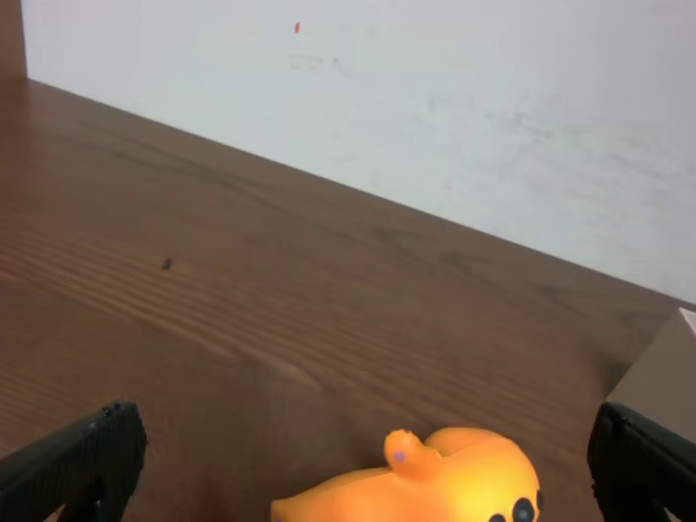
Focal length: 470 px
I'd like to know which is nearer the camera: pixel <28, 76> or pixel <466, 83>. pixel <466, 83>
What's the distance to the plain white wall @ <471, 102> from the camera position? about 53.8cm
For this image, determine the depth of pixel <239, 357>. about 32.7cm
